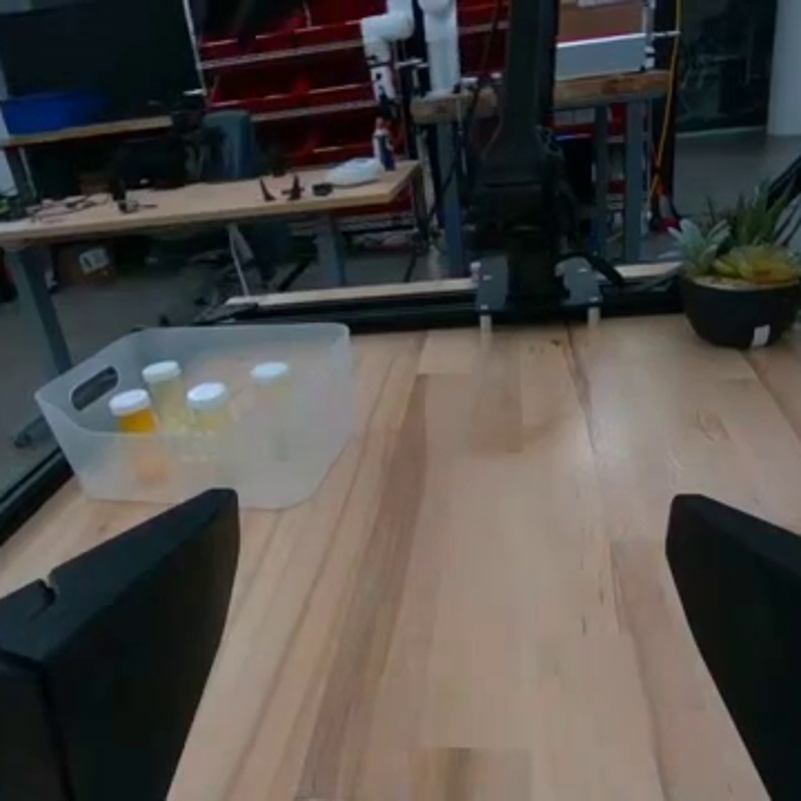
The fingertips would draw level with the white cap near (208, 397) after a forward move of 36.0 cm.
Aligning the TCP with the white cap near (208, 397) requires a shift to the left.
